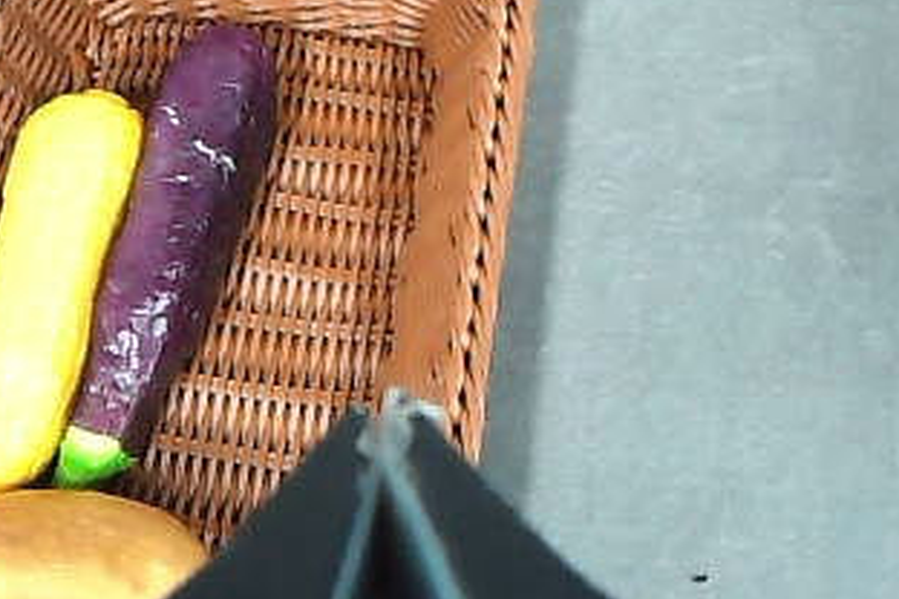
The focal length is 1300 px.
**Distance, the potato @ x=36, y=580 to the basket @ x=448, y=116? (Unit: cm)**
Close to 19.5 cm.

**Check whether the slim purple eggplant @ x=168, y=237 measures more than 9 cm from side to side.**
No

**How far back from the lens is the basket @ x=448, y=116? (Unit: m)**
It's 0.442 m away.

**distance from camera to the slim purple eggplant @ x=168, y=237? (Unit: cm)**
I'd say 41.2 cm.

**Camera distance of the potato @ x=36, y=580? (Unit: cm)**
Its depth is about 35.9 cm.

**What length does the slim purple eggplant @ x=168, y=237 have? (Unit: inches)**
Probably 5.6 in.

